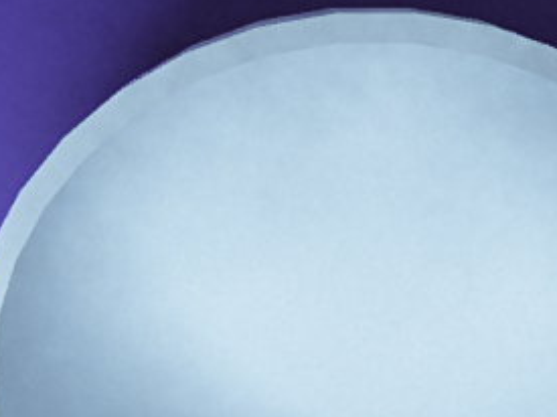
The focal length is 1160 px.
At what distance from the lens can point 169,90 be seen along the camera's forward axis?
0.379ft

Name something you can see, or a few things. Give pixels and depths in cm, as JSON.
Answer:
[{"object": "bowl", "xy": [363, 341], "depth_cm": 15.6}]

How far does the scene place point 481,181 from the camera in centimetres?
14.8

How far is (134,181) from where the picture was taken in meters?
0.140

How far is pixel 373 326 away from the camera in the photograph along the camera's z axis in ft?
0.510
